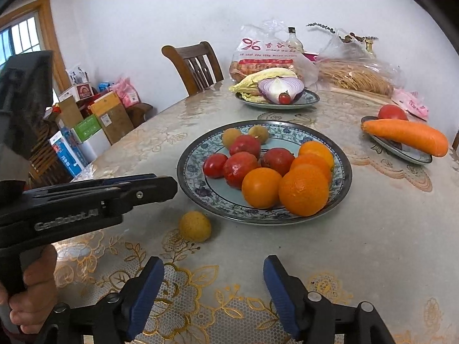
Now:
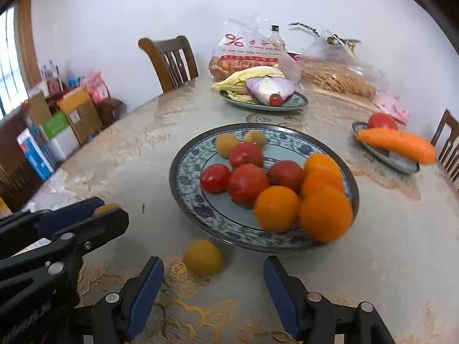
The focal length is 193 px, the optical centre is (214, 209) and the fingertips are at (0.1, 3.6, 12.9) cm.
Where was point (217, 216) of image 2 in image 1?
[214, 196]
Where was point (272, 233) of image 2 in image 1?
[259, 210]
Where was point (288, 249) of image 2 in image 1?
[271, 223]
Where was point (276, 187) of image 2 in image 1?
[261, 168]
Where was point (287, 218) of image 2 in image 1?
[268, 194]
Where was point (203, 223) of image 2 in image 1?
[199, 200]
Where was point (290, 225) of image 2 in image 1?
[272, 201]
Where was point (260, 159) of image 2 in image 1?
[257, 149]
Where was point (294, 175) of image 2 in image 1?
[283, 160]
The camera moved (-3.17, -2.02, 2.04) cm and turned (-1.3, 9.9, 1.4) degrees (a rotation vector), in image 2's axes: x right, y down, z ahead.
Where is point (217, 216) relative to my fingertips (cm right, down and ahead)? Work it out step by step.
Same point in image 1: (214, 196)
Lens distortion: small
Corrected for the turn = (214, 196) rotated by (1.3, -9.9, -1.4) degrees = (180, 192)
Shift in x = 180 - 217 = -37 px
Pixels from centre = 180 - 214 = -34 px
Depth = (focal length × move right - pixels from centre × move ahead) / shift = (193 × (-3.17) - (-34) × 2.04) / (-37) = (-611.81 - (-69.36)) / (-37) = -542.45 / (-37) = 14.7 cm
Right of the camera = (x - centre x) × depth / focal length = (217 - 214) × 14.7 / 193 = 0.2 cm
Down from the camera = (y - centre y) × depth / focal length = (216 - 209) × 14.7 / 193 = 0.5 cm
Offset = (right, down, depth) - fingertips = (0.2, 0.5, 14.7) - (0.1, 3.6, 12.9) = (0.1, -3.1, 1.8) cm
Between the fingers? no
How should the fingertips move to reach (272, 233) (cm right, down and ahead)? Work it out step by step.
Same point in image 1: (259, 210)
Lens distortion: small
Corrected for the turn = (259, 210) rotated by (1.3, -9.9, -1.4) degrees = (225, 205)
Shift in x = 225 - 272 = -47 px
Pixels from centre = 225 - 214 = 11 px
Depth = (focal length × move right - pixels from centre × move ahead) / shift = (193 × (-3.17) - 11 × 2.04) / (-47) = (-611.81 - 22.44) / (-47) = -634.25 / (-47) = 13.5 cm
Right of the camera ≈ 4.2 cm
Down from the camera ≈ 1.8 cm
Offset = (right, down, depth) - fingertips = (4.2, 1.8, 13.5) - (0.1, 3.6, 12.9) = (4.1, -1.8, 0.6) cm
Between the fingers? maybe
